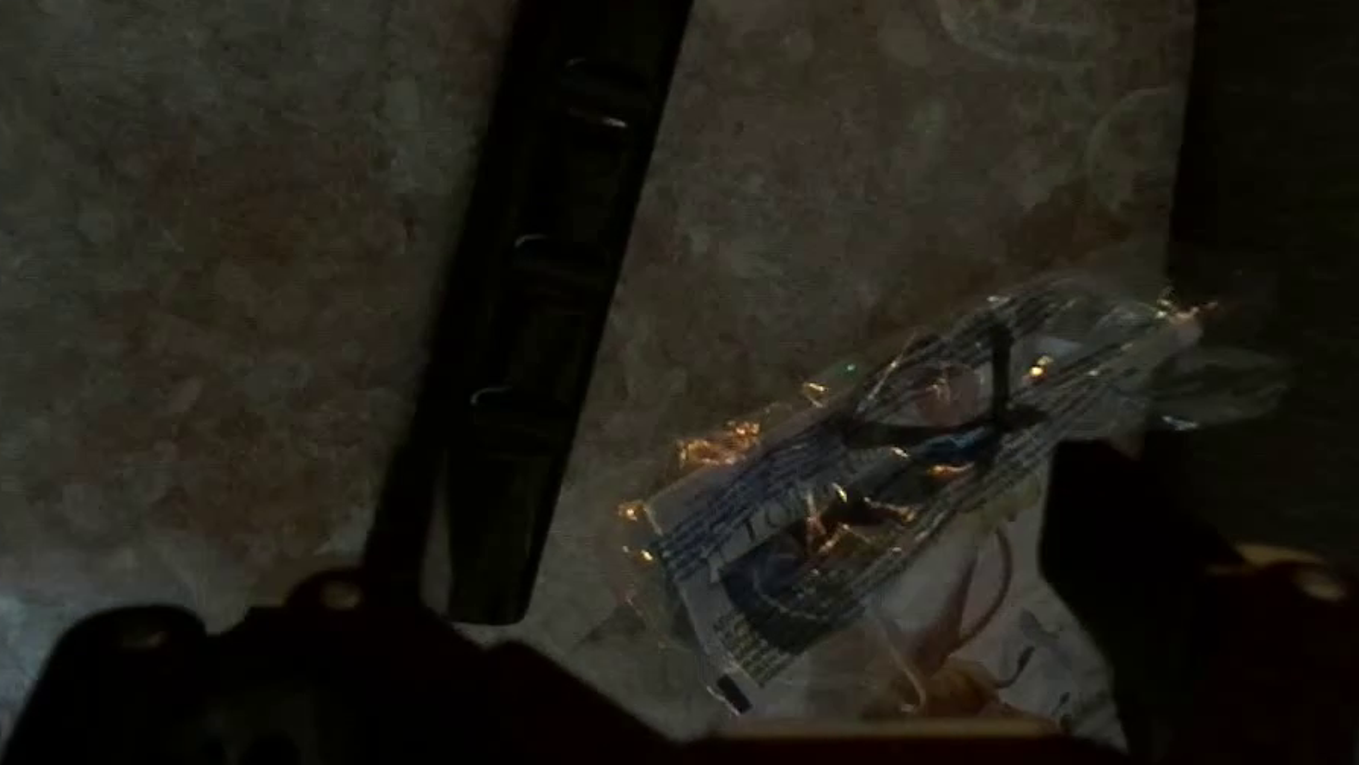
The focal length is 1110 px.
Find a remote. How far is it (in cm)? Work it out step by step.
Location: (567, 219)
Edges: (467, 207), (626, 250)
Apparent size = sqrt((626 - 467)^2 + (250 - 207)^2) = 165 px
Real size: about 4.7 cm
Distance from the camera = focal length * real size / apparent size = 1110 * 4.7 / 165 = 31.6 cm
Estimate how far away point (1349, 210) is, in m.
0.359
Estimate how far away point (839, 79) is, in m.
0.361
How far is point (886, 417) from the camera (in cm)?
37.0
